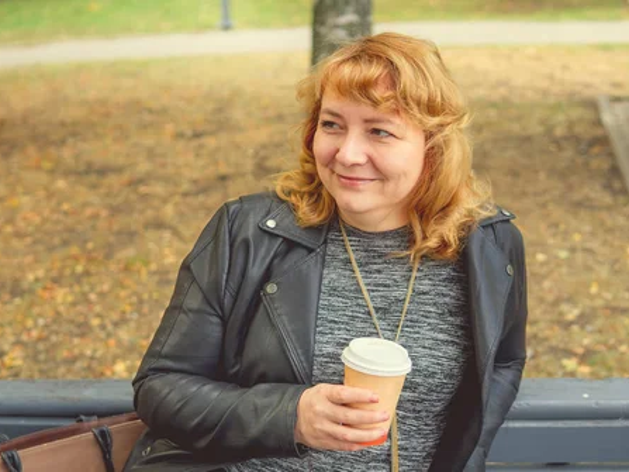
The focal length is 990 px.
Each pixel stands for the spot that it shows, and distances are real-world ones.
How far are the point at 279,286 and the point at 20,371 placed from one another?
3.03 metres

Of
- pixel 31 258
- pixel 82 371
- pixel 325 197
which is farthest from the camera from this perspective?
pixel 31 258

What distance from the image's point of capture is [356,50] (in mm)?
2095

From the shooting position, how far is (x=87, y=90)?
11.4 meters

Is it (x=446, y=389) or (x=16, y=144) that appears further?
(x=16, y=144)

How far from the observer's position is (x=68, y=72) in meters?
13.1

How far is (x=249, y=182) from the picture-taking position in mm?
7305

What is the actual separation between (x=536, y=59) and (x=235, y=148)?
231 inches

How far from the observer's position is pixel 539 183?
7.14 metres

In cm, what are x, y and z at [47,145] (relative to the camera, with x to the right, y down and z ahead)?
(-235, -79, 870)

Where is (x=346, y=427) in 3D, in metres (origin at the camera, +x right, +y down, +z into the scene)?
(0.06, 0.35, 1.82)

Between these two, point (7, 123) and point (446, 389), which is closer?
point (446, 389)

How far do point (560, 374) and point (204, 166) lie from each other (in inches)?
157

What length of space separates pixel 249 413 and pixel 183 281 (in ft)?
1.11

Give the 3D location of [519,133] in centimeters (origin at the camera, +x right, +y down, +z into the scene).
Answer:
(178, -89, 854)

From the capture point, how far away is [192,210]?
22.3ft

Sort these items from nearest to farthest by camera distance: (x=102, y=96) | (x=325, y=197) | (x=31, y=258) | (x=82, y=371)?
(x=325, y=197) < (x=82, y=371) < (x=31, y=258) < (x=102, y=96)

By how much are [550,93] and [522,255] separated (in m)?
8.39

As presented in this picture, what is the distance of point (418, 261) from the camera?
2.20 metres

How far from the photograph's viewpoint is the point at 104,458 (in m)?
2.25

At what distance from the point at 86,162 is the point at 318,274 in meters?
6.24

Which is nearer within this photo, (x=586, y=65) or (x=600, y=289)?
(x=600, y=289)

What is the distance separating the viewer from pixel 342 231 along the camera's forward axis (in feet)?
7.36
